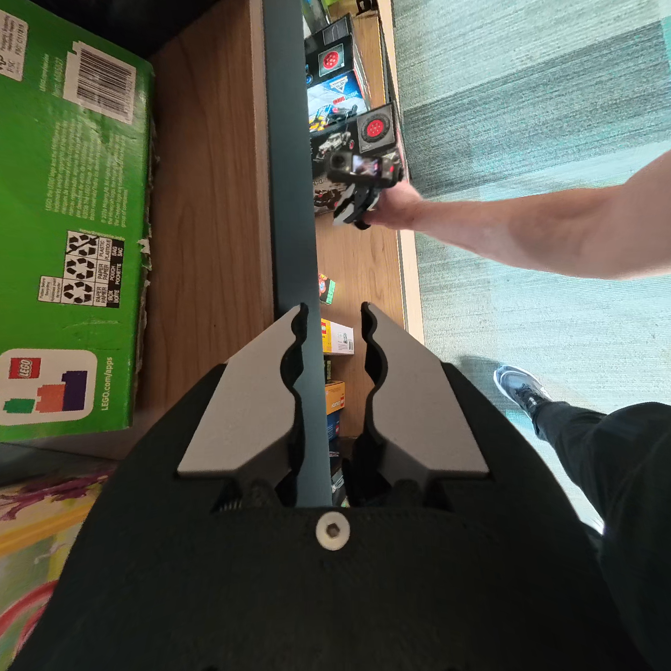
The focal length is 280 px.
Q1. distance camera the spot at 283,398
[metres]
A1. 0.080

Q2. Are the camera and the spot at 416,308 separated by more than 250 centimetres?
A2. No.

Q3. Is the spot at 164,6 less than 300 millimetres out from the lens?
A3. Yes.

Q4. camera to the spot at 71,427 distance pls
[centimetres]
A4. 11.9

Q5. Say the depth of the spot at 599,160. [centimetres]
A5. 105.9

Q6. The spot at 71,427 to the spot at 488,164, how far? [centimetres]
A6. 152.7

